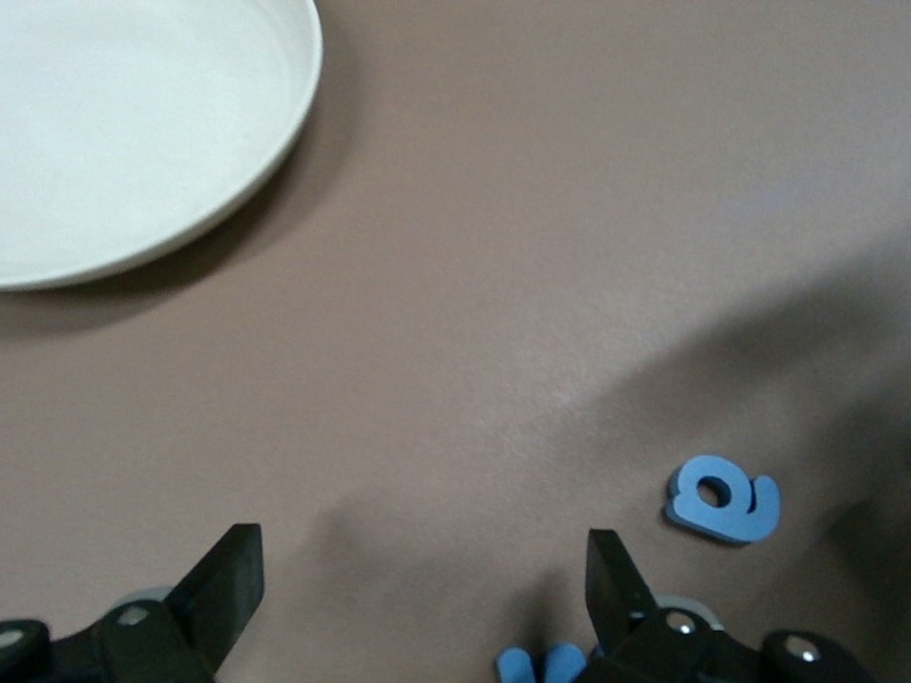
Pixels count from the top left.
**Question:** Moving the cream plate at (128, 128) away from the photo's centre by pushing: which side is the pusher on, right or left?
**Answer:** right

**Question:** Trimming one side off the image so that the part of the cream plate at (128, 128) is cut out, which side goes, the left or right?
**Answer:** left

